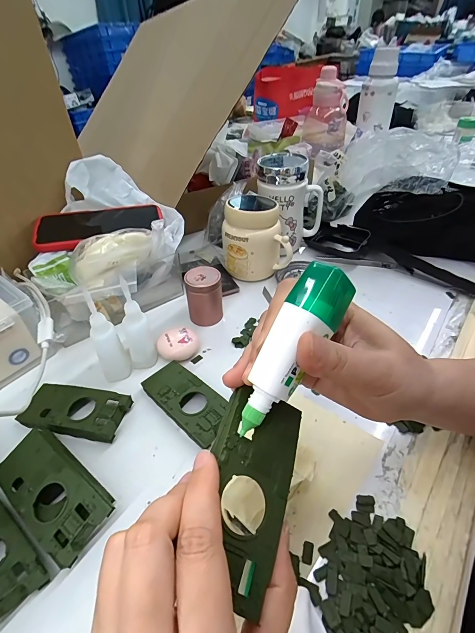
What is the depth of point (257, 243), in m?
0.453
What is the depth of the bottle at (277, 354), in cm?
17.7
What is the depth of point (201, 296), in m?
0.409
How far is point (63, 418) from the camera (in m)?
0.322
